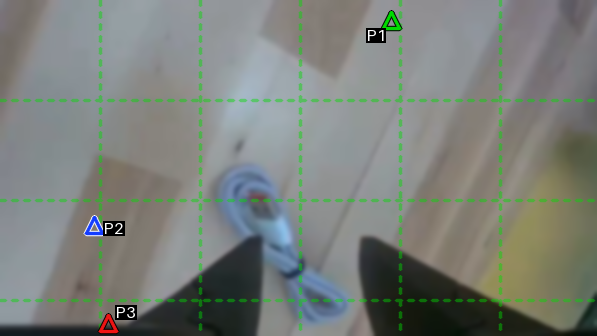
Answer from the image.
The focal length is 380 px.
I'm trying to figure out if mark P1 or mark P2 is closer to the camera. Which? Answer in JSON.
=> {"estimate": "mark P2"}
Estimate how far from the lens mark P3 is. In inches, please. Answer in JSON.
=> {"estimate_in": 6.4}
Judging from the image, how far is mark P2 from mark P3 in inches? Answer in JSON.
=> {"estimate_in": 1.9}
